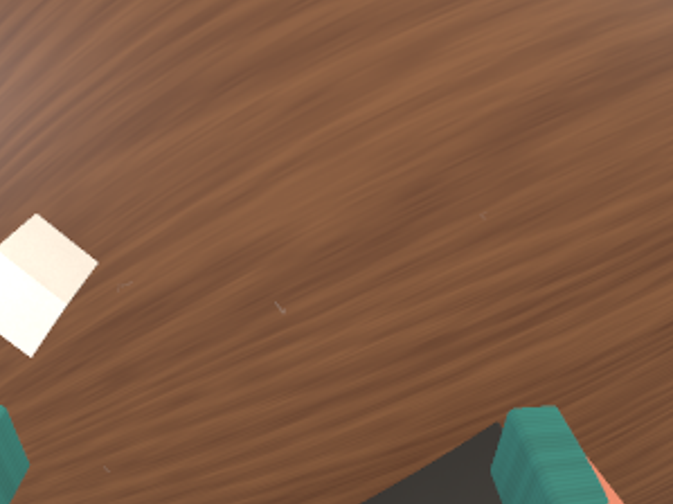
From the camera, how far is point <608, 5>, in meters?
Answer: 0.079 meters.
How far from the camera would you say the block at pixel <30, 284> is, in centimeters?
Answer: Close to 7.8 centimeters.
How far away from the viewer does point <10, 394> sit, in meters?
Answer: About 0.109 meters from the camera.
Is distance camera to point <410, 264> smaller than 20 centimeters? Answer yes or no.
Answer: yes
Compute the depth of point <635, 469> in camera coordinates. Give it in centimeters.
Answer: The depth is 13.5 centimeters.
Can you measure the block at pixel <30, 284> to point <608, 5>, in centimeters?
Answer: 11.7 centimeters or so.
